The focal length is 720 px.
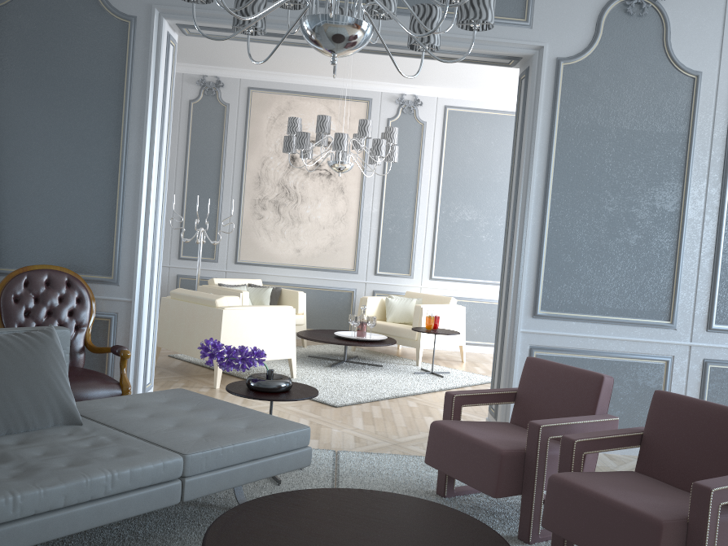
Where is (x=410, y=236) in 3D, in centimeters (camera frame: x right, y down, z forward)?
(49, -39, 763)

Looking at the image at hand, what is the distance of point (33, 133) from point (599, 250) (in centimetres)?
315

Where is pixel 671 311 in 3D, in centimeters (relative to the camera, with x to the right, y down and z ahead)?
(173, 22, 404)

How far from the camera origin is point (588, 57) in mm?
3964

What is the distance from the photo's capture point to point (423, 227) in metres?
7.63

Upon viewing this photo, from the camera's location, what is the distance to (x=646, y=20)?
397 centimetres

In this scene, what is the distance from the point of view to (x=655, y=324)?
4028 mm

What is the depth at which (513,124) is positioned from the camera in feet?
25.0

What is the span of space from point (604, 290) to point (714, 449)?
1.69 m

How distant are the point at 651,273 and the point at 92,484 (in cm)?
316

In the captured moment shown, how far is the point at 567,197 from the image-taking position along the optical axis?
3997 mm

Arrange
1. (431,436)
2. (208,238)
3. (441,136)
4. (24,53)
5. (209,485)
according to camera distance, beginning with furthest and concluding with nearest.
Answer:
(441,136), (208,238), (24,53), (431,436), (209,485)

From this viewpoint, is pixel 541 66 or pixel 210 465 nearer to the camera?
pixel 210 465

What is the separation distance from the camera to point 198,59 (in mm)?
7191

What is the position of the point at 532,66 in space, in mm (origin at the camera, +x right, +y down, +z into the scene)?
(934, -1143, 3977)

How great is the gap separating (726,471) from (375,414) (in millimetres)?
2488

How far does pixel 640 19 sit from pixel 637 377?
1.99 m

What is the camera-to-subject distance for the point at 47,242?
3927mm

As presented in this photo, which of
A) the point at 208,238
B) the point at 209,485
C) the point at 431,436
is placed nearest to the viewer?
the point at 209,485

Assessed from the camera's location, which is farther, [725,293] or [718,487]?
[725,293]

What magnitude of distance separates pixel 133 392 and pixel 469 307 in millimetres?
4407

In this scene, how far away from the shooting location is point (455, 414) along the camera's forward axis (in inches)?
122

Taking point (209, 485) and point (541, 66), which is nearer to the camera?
point (209, 485)
